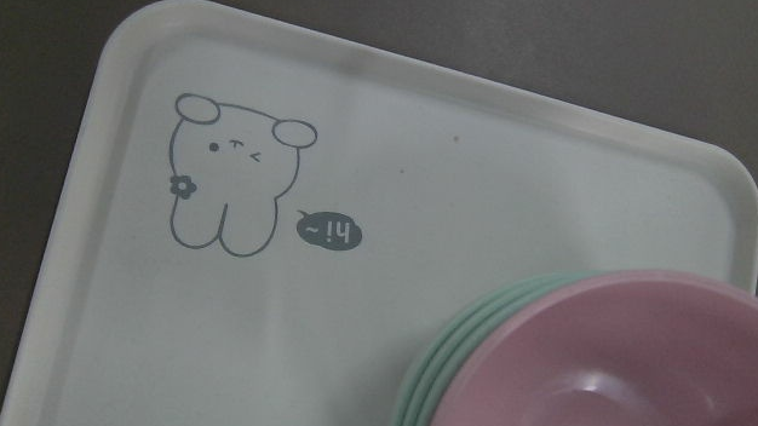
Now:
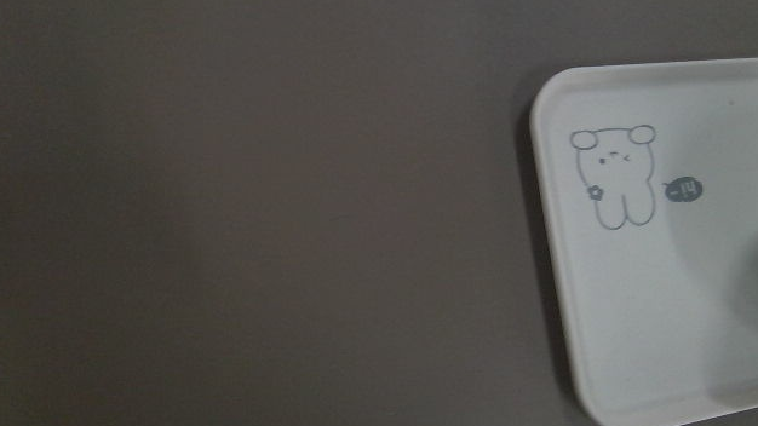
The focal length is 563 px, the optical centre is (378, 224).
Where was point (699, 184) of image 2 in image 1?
[357, 231]
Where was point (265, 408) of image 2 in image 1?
out of view
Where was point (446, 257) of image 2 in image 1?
out of view
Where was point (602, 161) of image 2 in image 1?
[214, 147]
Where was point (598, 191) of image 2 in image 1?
[188, 186]
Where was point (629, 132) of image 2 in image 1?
[275, 123]
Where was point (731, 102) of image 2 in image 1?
[457, 141]
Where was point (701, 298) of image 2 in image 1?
[294, 397]
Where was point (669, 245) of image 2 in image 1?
[272, 300]
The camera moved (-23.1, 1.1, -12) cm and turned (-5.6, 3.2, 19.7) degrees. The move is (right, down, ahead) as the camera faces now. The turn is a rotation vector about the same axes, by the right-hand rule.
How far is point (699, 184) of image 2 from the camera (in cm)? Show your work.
Match in image 1: (357, 231)
Lens distortion: small
With the camera's turn undone = (357, 231) rotated by (5.6, -3.2, -19.7) degrees = (320, 189)
Parallax in x = 320 - 699 = -379 px
Pixels from centre = 320 - 378 = -58 px
Depth = (focal length · move right - pixels from centre · move ahead) / parallax = (563 · (-23.1) - (-58) · (-12)) / (-379) = (-13005.3 - 696) / (-379) = -13701.3 / (-379) = 36.2 cm
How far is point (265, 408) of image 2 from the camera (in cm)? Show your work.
Match in image 1: out of view, so can't triangulate
Depth by eye ≈ 29.9 cm
